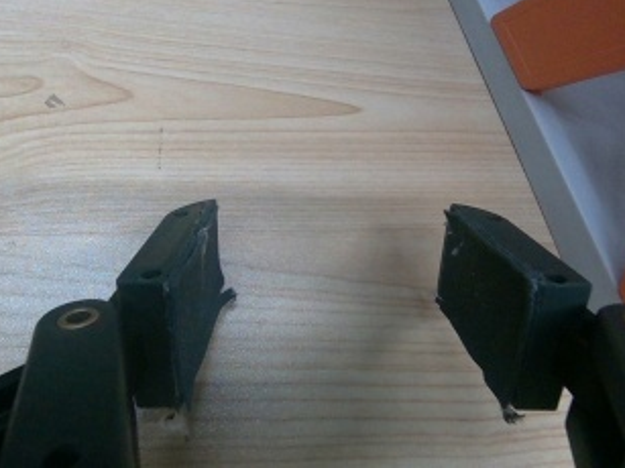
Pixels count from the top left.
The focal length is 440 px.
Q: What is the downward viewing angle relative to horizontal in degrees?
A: 58 degrees
